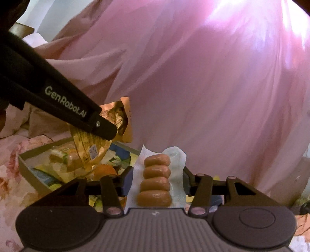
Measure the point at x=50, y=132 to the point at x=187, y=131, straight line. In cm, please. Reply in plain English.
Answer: They're about 41.1 cm apart.
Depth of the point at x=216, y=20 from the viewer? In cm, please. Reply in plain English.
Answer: I'd estimate 38.5 cm.
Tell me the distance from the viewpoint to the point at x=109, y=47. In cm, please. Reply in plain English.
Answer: Its depth is about 39.0 cm.
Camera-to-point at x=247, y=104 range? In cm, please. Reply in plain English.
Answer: Somewhere near 35.9 cm.
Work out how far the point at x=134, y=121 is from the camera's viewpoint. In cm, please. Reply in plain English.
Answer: I'd estimate 44.1 cm.
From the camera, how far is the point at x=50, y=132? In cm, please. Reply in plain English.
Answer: It's 35.0 cm away.
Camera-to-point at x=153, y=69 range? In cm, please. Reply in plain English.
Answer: The point at x=153, y=69 sits about 43.1 cm away.
